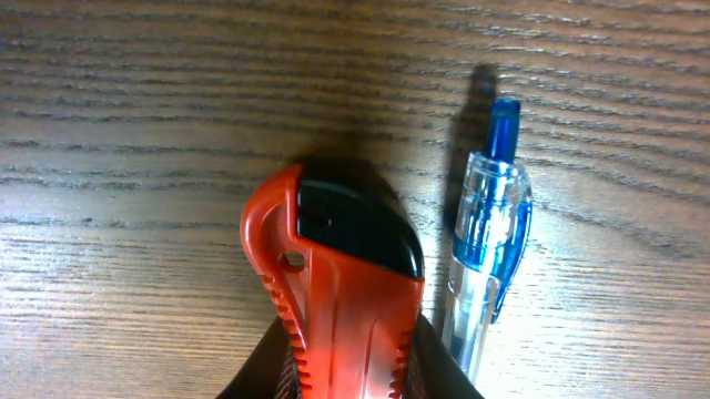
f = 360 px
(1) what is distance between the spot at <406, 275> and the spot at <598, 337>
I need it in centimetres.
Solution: 6.8
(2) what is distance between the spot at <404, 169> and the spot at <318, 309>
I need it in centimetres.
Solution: 3.4
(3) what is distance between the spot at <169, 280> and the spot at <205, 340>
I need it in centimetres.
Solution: 2.2
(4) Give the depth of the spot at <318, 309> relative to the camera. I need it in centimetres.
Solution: 7.1
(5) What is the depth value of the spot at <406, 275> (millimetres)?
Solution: 69
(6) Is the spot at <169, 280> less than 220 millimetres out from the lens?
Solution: yes
